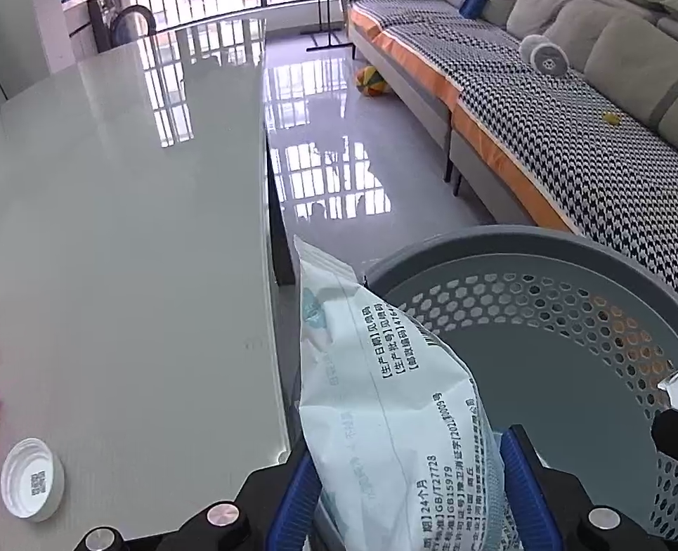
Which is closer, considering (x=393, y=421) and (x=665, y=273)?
(x=393, y=421)

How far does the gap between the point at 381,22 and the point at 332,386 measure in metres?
2.034

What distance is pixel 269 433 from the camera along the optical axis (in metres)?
0.170

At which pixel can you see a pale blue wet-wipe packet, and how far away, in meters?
(391,445), 0.098 meters

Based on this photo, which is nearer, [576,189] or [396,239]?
[576,189]

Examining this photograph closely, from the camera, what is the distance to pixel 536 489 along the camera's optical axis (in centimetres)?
7.7

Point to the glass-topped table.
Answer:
[96,221]

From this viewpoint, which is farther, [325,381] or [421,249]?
[421,249]

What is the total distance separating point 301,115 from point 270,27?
5.802ft

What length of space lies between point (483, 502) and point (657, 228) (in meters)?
0.790

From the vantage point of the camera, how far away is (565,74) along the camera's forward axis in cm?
122.9

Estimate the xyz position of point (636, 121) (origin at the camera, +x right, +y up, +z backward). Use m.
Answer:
(0.829, 0.481, -0.978)

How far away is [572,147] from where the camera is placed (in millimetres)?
837

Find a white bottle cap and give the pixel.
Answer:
(31, 479)

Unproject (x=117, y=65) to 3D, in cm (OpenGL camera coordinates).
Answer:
(-41.8, 38.8, -64.8)

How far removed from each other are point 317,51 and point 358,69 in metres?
0.577

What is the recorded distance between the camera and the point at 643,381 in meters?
0.247

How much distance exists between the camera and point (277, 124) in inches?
78.75

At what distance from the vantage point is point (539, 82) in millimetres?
1130

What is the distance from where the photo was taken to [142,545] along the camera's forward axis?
7.1 centimetres
